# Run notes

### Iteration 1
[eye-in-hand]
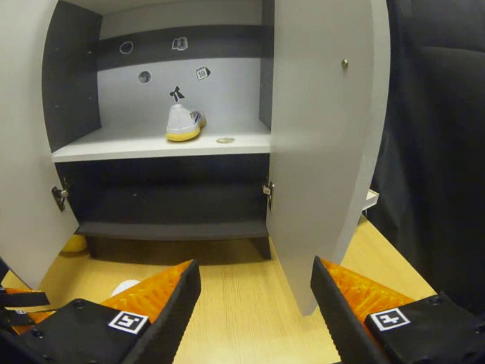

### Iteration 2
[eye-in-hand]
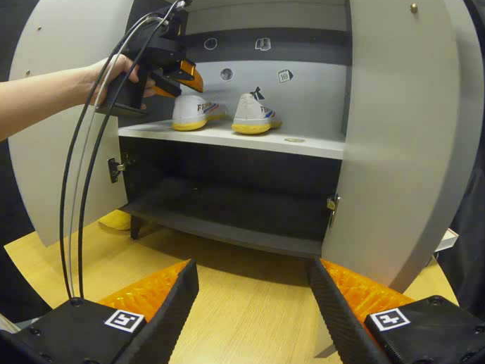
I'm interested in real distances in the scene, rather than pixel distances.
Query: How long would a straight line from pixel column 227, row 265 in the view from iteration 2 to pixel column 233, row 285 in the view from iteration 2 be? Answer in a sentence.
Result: Going straight from pixel column 227, row 265 in the view from iteration 2 to pixel column 233, row 285 in the view from iteration 2 covers 2.5 inches.
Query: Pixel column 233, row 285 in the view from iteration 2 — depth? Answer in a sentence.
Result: The range from the camera to pixel column 233, row 285 in the view from iteration 2 is 15.9 inches.
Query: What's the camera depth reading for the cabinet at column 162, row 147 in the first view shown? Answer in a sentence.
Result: The z-distance from the camera to the cabinet at column 162, row 147 in the first view shown is 14.5 inches.
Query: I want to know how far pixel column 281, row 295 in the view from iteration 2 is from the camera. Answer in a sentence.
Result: Along the camera's viewing axis, pixel column 281, row 295 in the view from iteration 2 is 14.9 inches out.
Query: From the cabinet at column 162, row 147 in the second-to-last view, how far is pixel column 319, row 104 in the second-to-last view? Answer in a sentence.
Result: Between the cabinet at column 162, row 147 in the second-to-last view and pixel column 319, row 104 in the second-to-last view, the distance is 11.0 inches.
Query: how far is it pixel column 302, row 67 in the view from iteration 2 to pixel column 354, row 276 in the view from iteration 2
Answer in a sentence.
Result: Taking depth into account, pixel column 302, row 67 in the view from iteration 2 and pixel column 354, row 276 in the view from iteration 2 are 22.1 inches apart.
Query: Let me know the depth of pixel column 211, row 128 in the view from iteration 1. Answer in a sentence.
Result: Measured from the camera, pixel column 211, row 128 in the view from iteration 1 is 20.2 inches away.
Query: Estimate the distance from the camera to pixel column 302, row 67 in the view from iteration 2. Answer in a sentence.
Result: Pixel column 302, row 67 in the view from iteration 2 appears at a camera distance of 19.5 inches.
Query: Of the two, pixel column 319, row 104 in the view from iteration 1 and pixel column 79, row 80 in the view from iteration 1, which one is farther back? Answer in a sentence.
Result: Looking at pixel column 319, row 104 in the view from iteration 1 and pixel column 79, row 80 in the view from iteration 1, the one further back is pixel column 79, row 80 in the view from iteration 1.
